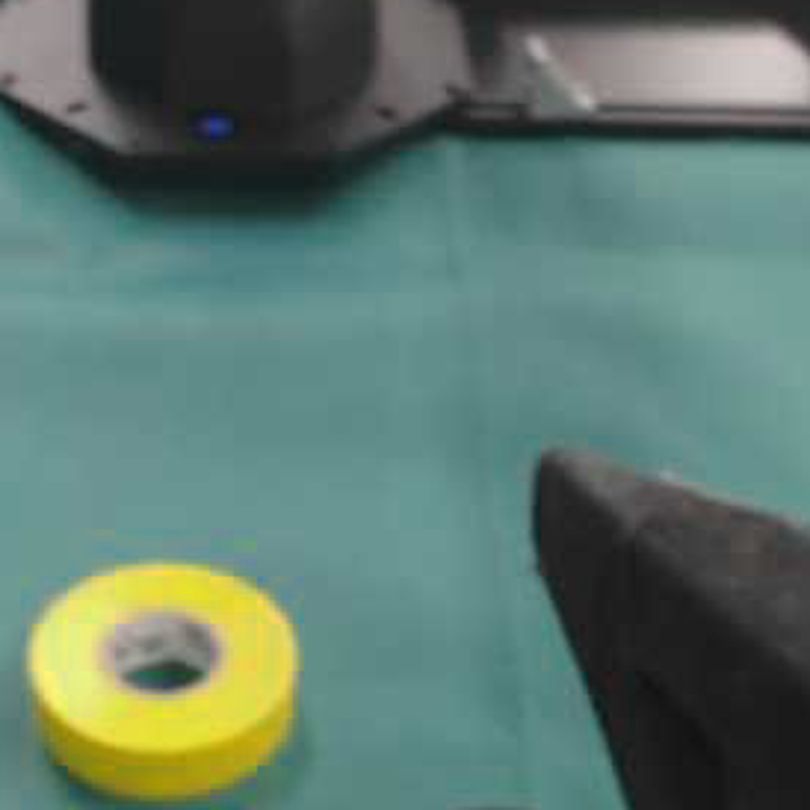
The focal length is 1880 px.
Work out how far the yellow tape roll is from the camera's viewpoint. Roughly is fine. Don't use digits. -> fifty-five centimetres
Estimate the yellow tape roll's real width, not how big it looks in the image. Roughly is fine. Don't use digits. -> seven centimetres
